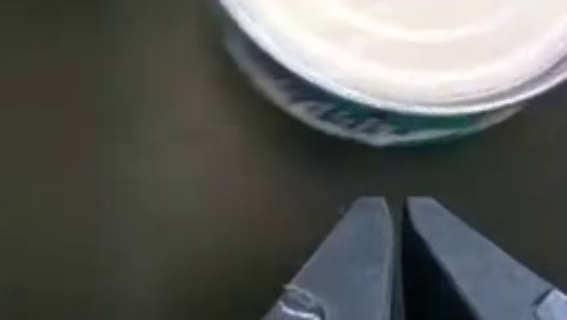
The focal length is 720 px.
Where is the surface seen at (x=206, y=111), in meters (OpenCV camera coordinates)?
(-0.016, -0.011, 0.157)

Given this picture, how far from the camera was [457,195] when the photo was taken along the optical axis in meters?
0.155

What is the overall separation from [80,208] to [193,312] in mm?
32

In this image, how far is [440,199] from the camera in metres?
0.154

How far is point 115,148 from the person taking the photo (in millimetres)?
155

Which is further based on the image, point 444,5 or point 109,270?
point 109,270

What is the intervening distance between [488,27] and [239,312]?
0.075 m

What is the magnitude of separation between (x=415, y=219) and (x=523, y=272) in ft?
0.063

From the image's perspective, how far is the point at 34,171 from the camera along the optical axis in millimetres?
154

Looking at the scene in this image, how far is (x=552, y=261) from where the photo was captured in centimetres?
15.3

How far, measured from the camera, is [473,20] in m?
0.118

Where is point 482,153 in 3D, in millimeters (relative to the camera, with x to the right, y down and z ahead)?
(44, -2, 157)

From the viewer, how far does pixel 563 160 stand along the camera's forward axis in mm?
157

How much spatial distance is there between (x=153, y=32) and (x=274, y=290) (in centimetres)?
6.2

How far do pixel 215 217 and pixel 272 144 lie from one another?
0.77 inches

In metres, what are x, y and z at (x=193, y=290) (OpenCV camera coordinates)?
(-0.018, 0.026, 0.150)

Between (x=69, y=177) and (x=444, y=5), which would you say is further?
(x=69, y=177)

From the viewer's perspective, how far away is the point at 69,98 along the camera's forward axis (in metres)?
0.157

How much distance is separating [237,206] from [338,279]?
0.255ft

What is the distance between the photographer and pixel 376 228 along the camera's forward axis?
9.2cm

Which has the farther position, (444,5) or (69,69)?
(69,69)
